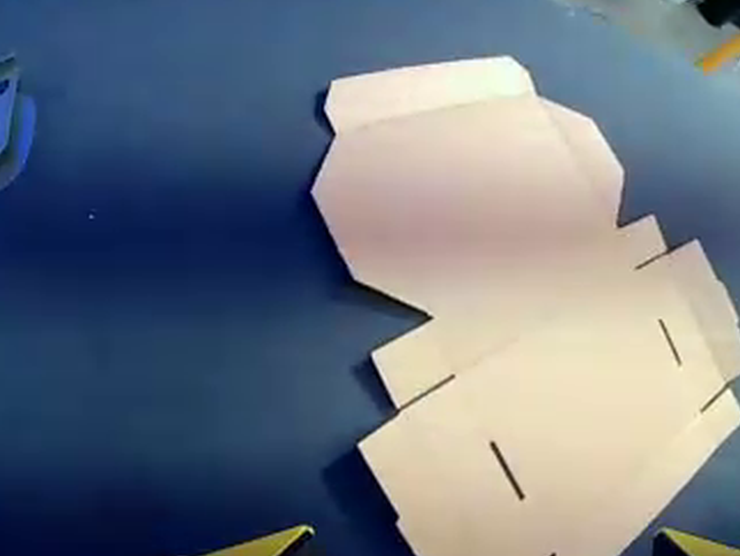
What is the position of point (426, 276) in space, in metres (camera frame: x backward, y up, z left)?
(-0.299, 0.001, -0.034)

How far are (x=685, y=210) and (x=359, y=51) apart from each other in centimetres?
33.9

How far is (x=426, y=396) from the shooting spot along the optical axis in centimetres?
27.5

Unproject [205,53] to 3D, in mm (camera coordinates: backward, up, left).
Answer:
(-313, 163, 126)

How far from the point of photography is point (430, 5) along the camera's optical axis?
387mm

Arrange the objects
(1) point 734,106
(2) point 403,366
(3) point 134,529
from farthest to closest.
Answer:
(1) point 734,106, (2) point 403,366, (3) point 134,529

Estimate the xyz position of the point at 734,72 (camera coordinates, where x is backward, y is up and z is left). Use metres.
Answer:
(-2.132, 1.378, -2.035)

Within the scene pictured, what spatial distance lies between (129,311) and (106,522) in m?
0.113

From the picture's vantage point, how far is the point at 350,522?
0.795 ft

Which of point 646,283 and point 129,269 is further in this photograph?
point 646,283

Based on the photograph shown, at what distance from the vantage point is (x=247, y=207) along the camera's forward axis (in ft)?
0.938

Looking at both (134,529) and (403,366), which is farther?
(403,366)

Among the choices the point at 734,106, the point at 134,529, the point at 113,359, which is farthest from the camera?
the point at 734,106

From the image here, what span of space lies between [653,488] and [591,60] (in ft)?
1.363

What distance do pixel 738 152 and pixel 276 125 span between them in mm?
560

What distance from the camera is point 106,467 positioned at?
220 millimetres

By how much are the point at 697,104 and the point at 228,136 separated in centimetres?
53.6

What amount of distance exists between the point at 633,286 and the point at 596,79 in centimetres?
22.4

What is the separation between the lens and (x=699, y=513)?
304 millimetres

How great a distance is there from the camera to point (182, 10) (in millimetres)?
321

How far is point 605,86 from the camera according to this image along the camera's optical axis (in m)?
0.424

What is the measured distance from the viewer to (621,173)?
385 mm
